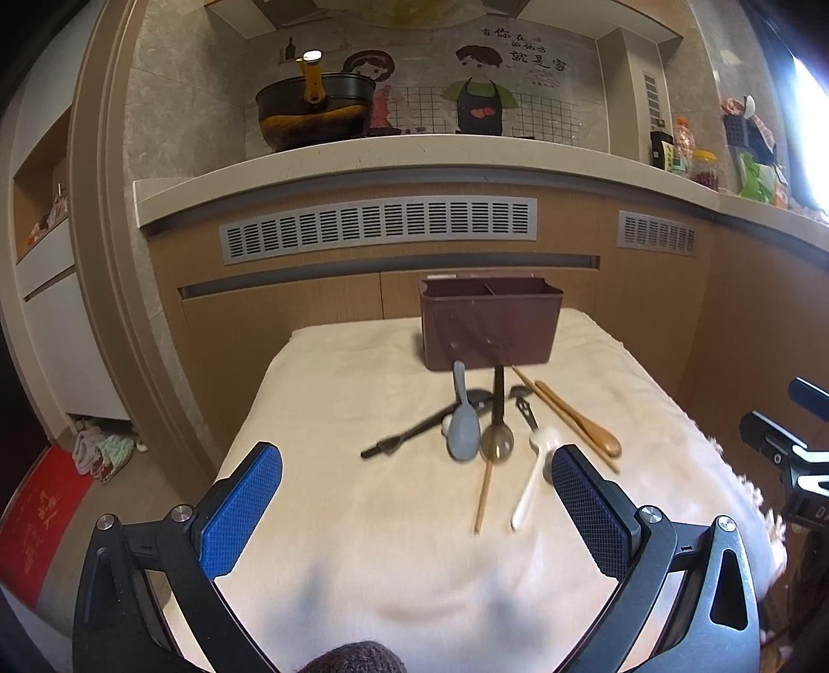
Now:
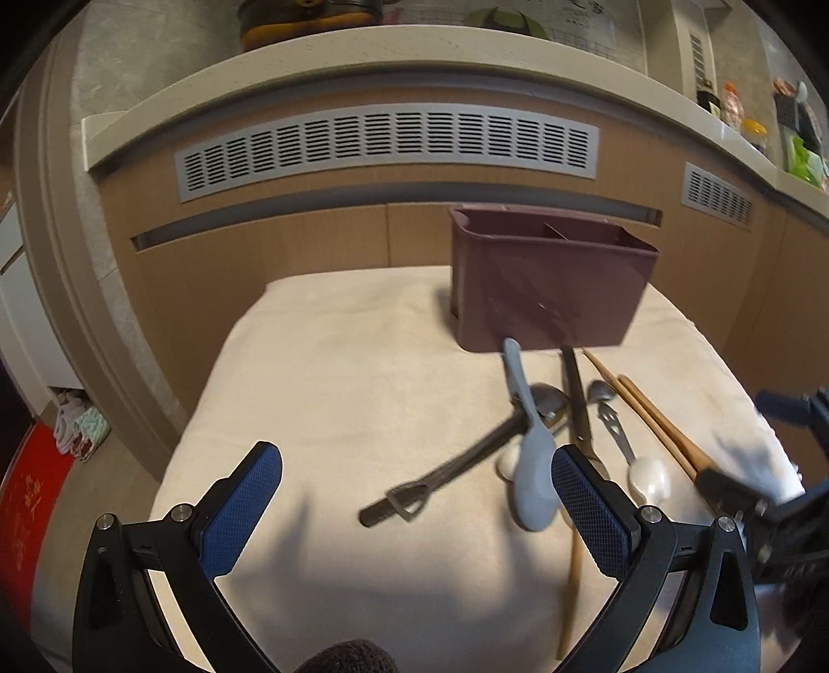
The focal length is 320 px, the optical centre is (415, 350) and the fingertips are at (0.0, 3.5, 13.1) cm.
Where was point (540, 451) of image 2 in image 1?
[463, 417]
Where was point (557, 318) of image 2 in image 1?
[498, 347]
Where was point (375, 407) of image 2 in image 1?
[372, 403]
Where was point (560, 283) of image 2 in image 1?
[501, 324]
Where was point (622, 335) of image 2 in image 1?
[547, 355]
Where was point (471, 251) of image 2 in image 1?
[426, 308]
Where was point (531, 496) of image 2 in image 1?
[458, 441]
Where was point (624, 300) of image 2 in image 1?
[543, 331]
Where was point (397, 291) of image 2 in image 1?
[388, 335]
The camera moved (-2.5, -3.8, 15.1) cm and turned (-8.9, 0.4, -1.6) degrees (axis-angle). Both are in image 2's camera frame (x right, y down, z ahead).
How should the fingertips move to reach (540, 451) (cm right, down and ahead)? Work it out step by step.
Same point in image 1: (463, 417)
Lens distortion: too large to triangulate
Depth ≈ 16.3 cm
Right of the camera ≈ 7.0 cm
Down from the camera ≈ 5.7 cm
From the fingertips = (right, down, depth) - fingertips = (7.0, 5.7, 16.3) - (0.0, 3.5, 13.1) = (7.0, 2.2, 3.2) cm
Between the fingers? no
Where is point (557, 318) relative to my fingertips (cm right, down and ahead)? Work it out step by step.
Same point in image 1: (498, 347)
Lens distortion: too large to triangulate
Depth ≈ 24.9 cm
Right of the camera ≈ 11.9 cm
Down from the camera ≈ -2.7 cm
From the fingertips = (right, down, depth) - fingertips = (11.9, -2.7, 24.9) - (0.0, 3.5, 13.1) = (11.9, -6.2, 11.8) cm
Between the fingers? no
